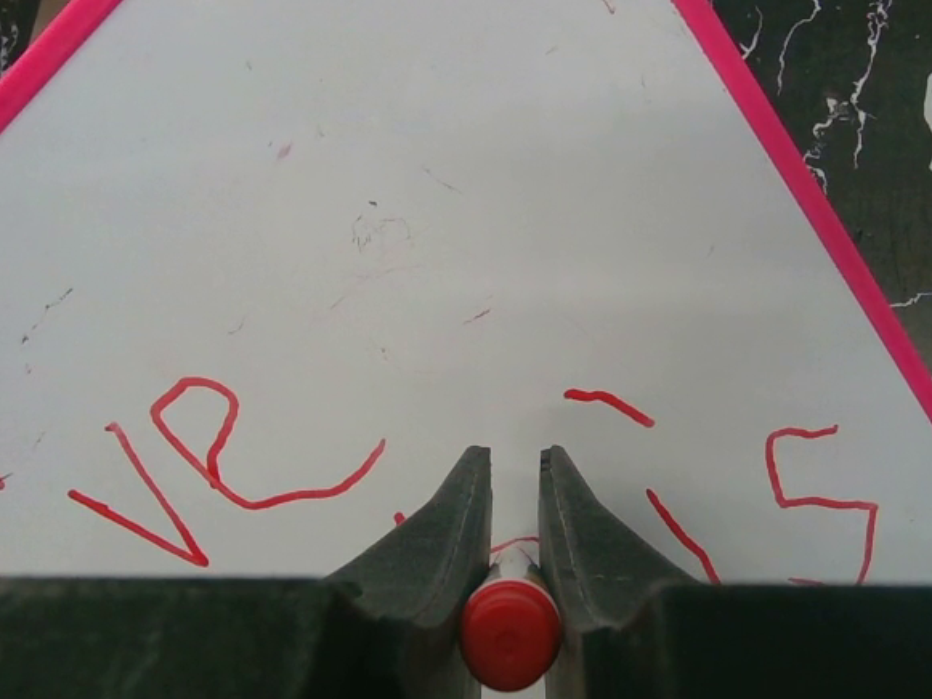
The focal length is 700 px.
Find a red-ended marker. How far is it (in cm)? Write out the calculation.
Location: (510, 618)
Edges: (484, 582), (534, 681)
Size in the image = sqrt((534 - 484)^2 + (681 - 582)^2) = 111 px
Physical size ≈ 1.3 cm
Distance = focal length * physical size / size in the image = 700 * 1.3 / 111 = 8.2 cm
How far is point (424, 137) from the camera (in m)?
0.149
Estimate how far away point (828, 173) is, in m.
0.292
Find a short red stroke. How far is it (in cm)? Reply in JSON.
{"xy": [581, 396], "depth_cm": 17.7}
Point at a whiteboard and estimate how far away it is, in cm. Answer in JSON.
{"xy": [289, 252], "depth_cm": 15.7}
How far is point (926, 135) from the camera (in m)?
0.279
